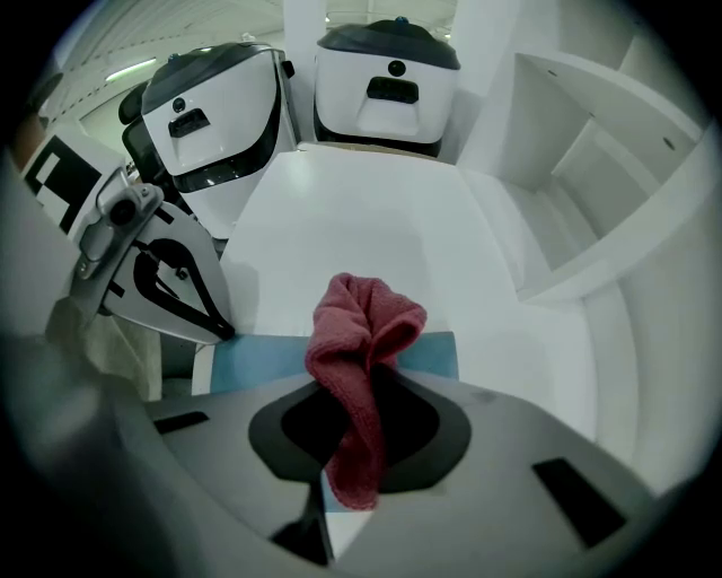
Q1. Please tell me the depth of point (298, 156) as seen from the camera. Measure in cm.
A1. 25.6 centimeters

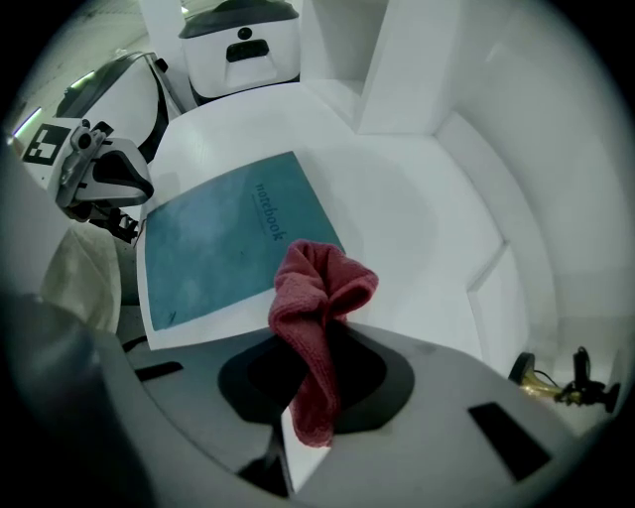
Q2. Please tell me the depth of point (390, 323) as seen from the camera. Measure in cm.
A2. 13.2 centimeters

